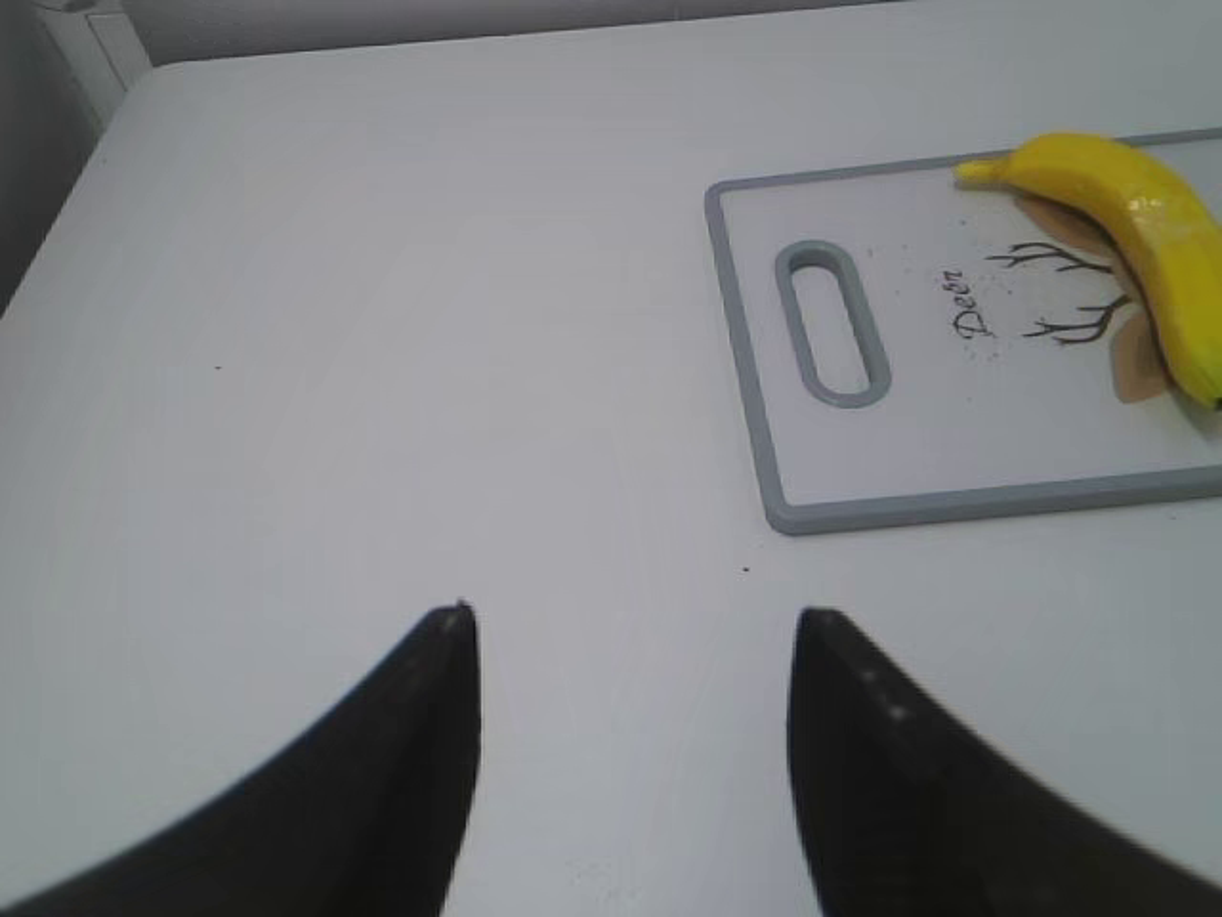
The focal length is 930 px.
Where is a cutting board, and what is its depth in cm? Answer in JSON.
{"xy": [923, 335], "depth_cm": 44.4}
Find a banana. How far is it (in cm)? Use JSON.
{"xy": [1169, 237], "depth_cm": 42.8}
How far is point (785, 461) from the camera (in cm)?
40.6
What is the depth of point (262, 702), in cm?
36.4
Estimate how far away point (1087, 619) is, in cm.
35.6
